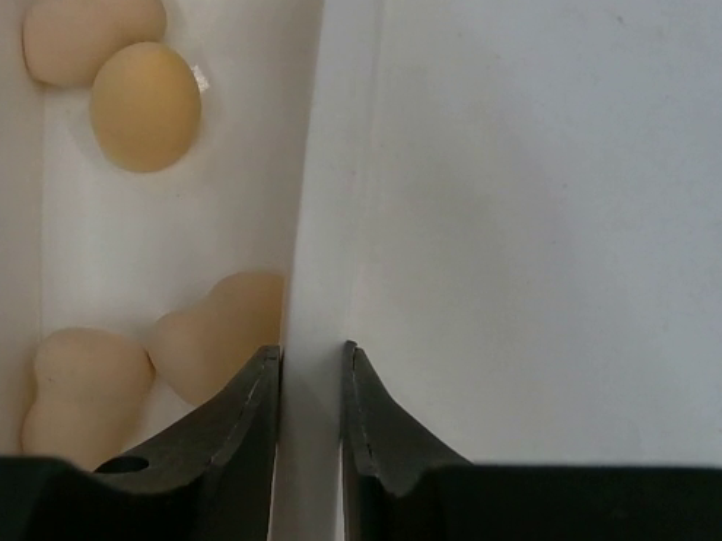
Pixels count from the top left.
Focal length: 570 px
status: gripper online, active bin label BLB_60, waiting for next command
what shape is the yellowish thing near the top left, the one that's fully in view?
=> rounded, like an egg
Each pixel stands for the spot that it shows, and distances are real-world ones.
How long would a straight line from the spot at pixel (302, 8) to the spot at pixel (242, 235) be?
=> approx. 3.8 inches
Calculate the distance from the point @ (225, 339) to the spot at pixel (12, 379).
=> approx. 3.0 inches
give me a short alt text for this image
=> a black gripper straddles the edge of a white bin with rounded tan objects inside.
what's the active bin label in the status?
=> the active bin label is BLB_60.
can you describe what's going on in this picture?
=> a dark gripper is reaching in from the bottom, with its two fingers on either side of the wall of a white container. on the left, inside the container, there are several smooth tan or yellowish rounded objects. the right side is mostly a plain, pale surface with a few tiny specks.
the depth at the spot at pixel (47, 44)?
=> approx. 8.0 inches
